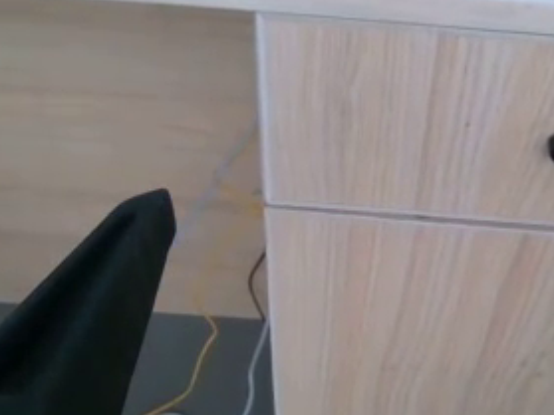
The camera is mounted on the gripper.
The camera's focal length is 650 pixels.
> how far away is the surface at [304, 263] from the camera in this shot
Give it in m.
0.447 m from the camera.
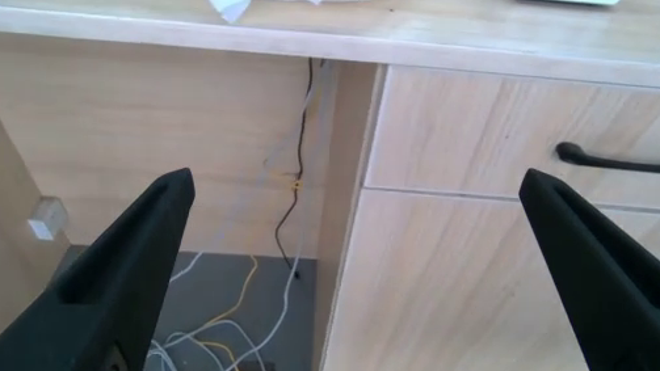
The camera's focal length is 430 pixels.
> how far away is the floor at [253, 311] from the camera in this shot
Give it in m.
1.215 m from the camera.
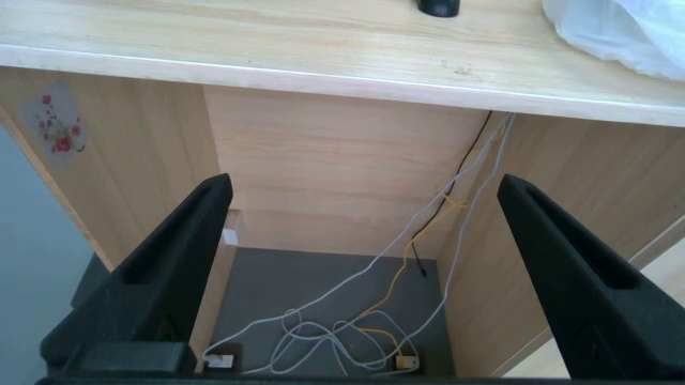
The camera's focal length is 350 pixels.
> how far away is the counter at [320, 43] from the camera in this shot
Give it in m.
0.329 m from the camera.
